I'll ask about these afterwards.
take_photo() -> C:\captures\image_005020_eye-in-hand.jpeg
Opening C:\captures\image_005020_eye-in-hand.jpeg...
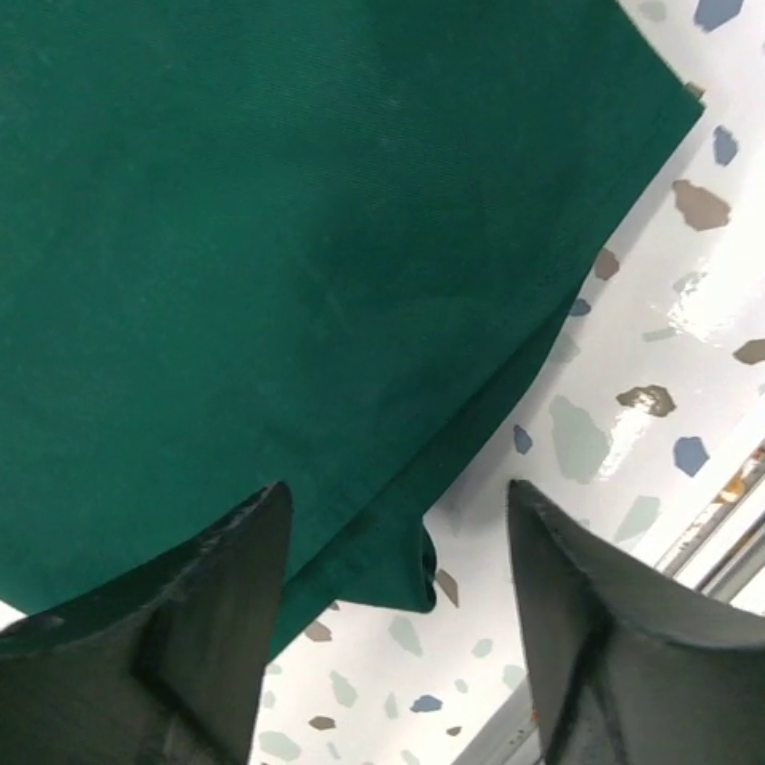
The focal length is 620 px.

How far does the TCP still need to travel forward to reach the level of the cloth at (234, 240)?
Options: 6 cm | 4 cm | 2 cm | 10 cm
6 cm
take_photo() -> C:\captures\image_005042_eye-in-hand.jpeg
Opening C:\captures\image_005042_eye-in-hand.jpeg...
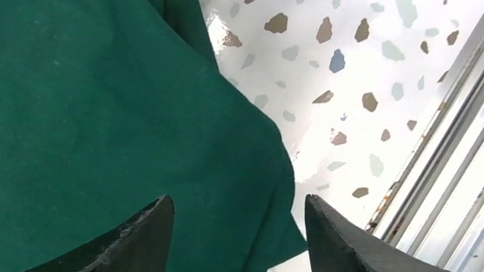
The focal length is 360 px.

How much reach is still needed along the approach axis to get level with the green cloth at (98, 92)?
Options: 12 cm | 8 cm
8 cm
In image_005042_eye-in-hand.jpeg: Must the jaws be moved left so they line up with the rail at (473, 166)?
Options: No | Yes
No
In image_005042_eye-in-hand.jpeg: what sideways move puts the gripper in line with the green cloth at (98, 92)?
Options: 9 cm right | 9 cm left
9 cm left
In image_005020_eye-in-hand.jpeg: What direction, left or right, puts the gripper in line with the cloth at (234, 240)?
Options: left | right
left
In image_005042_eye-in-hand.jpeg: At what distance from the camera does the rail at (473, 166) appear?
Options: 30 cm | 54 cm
30 cm
